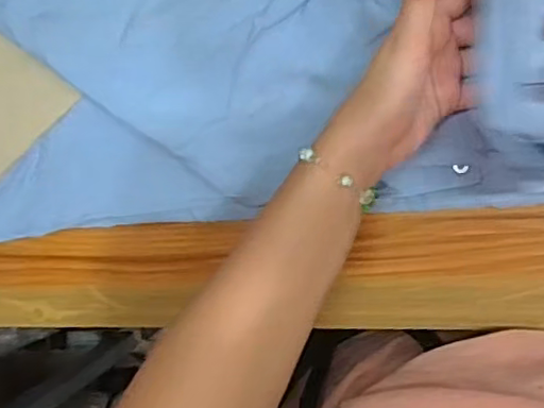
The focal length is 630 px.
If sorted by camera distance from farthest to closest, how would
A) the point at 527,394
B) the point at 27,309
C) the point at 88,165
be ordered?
the point at 27,309 > the point at 88,165 > the point at 527,394

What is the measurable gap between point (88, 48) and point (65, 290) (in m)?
0.182

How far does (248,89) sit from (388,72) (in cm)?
13.4

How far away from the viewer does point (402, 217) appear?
0.433 metres

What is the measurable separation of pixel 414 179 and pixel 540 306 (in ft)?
0.401

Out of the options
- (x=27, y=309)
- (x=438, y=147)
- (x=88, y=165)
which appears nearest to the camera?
(x=438, y=147)

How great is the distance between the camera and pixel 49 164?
1.600 ft

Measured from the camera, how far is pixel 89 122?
47.3 cm

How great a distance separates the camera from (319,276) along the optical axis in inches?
13.75

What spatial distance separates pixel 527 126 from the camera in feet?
1.060

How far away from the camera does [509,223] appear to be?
0.415 metres

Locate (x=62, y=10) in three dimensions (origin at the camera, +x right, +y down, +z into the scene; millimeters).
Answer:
(-152, -144, 477)

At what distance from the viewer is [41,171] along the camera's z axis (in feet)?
1.609

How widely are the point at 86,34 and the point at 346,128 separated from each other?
9.15 inches

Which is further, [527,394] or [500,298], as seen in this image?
[500,298]

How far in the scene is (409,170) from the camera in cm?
41.4

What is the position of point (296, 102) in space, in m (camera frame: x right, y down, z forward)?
(0.018, -0.070, 0.429)

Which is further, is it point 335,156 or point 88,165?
point 88,165

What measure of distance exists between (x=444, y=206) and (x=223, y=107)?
0.548 ft

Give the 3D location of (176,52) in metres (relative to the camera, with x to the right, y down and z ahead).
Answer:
(-0.066, -0.108, 0.448)

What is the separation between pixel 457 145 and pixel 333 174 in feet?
0.376

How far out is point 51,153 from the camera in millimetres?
487

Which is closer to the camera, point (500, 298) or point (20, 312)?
point (500, 298)
